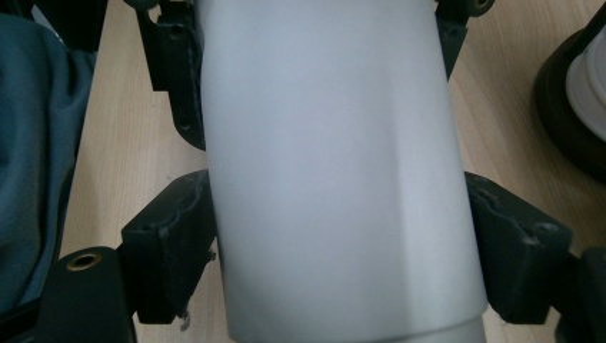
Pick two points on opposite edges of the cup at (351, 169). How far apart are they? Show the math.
Physical size ≈ 5.8 cm
Endpoints: (212, 186), (459, 157)
Size in pixels = √((459 − 212)² + (186 − 157)²) = 249 px
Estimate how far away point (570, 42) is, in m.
0.171
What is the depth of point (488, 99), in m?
0.181
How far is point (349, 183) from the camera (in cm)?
6.2
